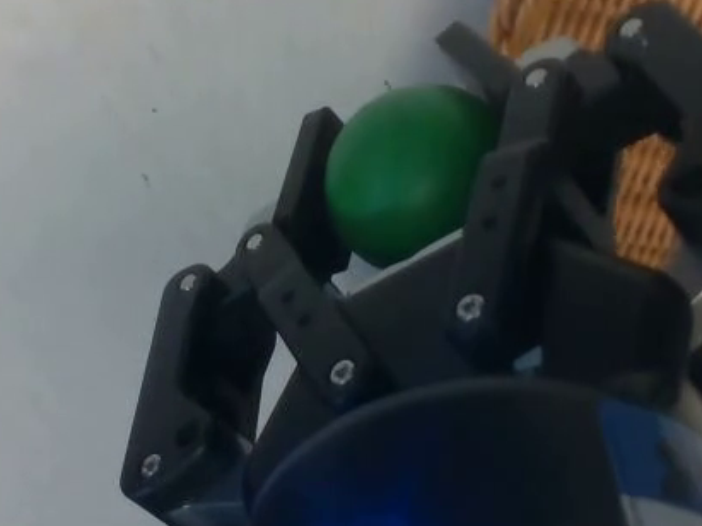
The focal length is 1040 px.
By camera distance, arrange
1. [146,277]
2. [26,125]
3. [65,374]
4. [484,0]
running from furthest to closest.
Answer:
[65,374] > [146,277] > [26,125] > [484,0]

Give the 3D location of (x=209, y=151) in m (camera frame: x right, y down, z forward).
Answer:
(-0.067, -0.053, 0.485)

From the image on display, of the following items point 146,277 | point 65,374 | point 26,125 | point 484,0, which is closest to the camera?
point 484,0

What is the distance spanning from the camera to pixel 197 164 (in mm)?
490

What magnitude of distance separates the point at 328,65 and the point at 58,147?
13.9 cm

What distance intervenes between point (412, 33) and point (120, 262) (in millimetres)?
201

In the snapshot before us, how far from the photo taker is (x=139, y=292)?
21.70 inches

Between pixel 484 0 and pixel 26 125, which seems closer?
pixel 484 0

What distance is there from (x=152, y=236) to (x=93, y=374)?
12.0cm

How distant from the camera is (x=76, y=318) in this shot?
0.568 meters

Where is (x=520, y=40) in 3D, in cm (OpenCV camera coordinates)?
(5.9, -7.8, 36.9)

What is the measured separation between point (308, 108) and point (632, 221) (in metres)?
0.158

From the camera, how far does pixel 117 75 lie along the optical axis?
0.460 m

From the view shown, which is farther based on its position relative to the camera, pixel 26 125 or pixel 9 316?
pixel 9 316

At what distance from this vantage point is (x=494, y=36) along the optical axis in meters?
0.367

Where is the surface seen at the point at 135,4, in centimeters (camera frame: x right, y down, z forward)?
(-9.1, -11.0, 43.6)

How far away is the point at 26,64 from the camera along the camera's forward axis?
0.459 metres

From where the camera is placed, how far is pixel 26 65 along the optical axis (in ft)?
1.507

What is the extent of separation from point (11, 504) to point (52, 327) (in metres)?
0.184

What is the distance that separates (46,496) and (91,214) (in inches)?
10.03

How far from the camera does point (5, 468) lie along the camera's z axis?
0.665 m

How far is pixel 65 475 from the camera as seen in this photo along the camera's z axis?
0.665 meters
